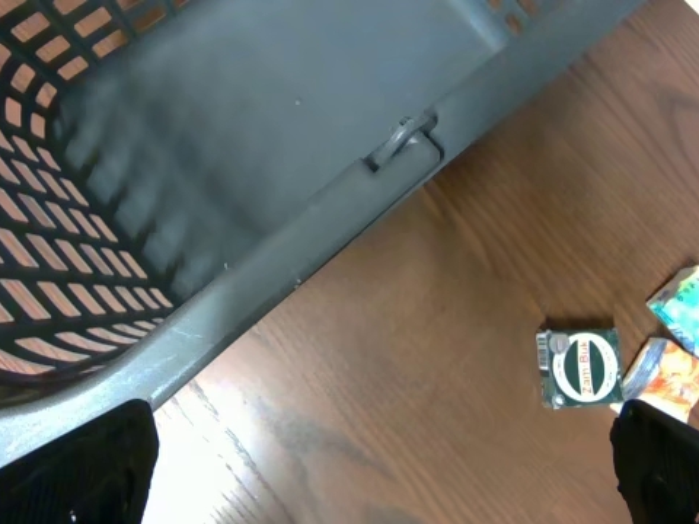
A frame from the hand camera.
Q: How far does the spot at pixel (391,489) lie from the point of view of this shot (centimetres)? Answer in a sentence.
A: The distance from the camera to the spot at pixel (391,489) is 37.8 centimeters.
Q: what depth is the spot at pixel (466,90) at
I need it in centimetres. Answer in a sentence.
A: In this image, the depth of the spot at pixel (466,90) is roughly 13.1 centimeters.
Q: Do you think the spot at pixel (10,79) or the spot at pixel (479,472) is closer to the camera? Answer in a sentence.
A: Out of the spot at pixel (10,79) and the spot at pixel (479,472), closest to the camera is the spot at pixel (10,79).
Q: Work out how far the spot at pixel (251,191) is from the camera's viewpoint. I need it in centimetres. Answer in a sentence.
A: The camera is separated from the spot at pixel (251,191) by 37.3 centimeters.
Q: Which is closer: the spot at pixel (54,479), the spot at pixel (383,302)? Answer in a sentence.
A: Of the spot at pixel (54,479) and the spot at pixel (383,302), the camera is closer to the spot at pixel (54,479).
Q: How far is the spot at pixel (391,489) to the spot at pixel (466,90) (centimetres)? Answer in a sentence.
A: A straight line from the spot at pixel (391,489) to the spot at pixel (466,90) would be 33.9 centimeters long.
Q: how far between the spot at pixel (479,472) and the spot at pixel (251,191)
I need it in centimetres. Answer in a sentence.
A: The 3D distance between the spot at pixel (479,472) and the spot at pixel (251,191) comes to 29.4 centimeters.
